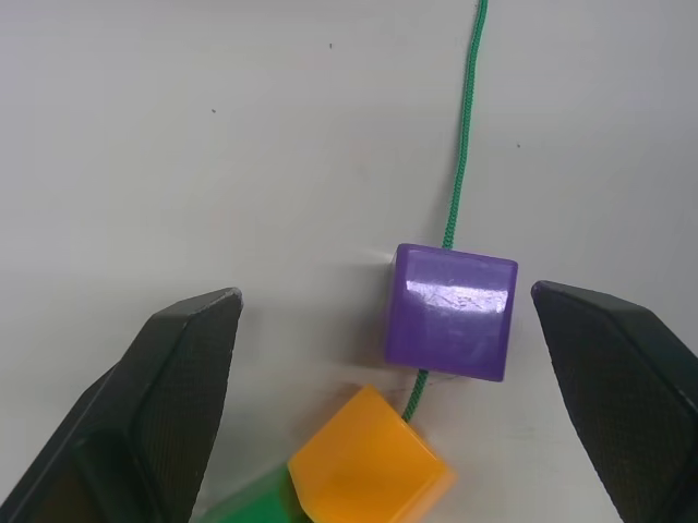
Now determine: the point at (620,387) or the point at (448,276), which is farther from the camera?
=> the point at (448,276)
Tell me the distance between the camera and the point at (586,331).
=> 3.1 inches
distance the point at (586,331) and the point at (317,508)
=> 2.5 inches
